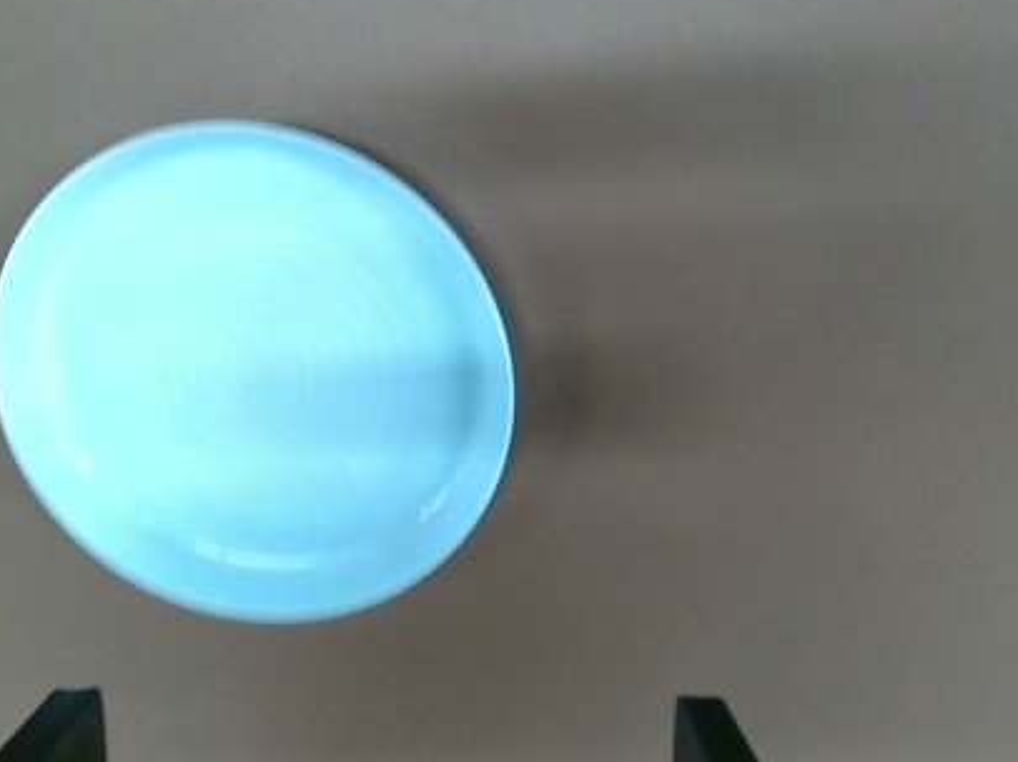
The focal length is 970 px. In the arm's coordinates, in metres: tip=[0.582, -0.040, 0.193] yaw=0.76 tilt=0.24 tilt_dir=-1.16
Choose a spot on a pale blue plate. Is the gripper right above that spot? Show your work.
Pale blue plate: pixel (251, 362)
Spot straight below the gripper: (469, 358)
Offset right in the picture ≈ -0.079 m
Offset up in the picture ≈ -0.003 m
Picture right, in the arm's axes = (cos(yaw), sin(yaw)) = (cos(0.76), sin(0.76)) = (0.725, 0.689)
Picture up, in the arm's axes = (-sin(yaw), cos(yaw)) = (-0.689, 0.725)
Move = offset right × picture right + offset up × picture up = -0.079 × (0.725, 0.689) + (-0.003) × (-0.689, 0.725) = (-0.055, -0.057) m
New position = tip + move = (0.582, -0.040) + (-0.055, -0.057) = (0.527, -0.097) m
Distance to move = √((-0.055)² + (-0.057)²) = 0.079 m
Lined up (within 0.02 m)? 0.079 ≥ 0.02, so no
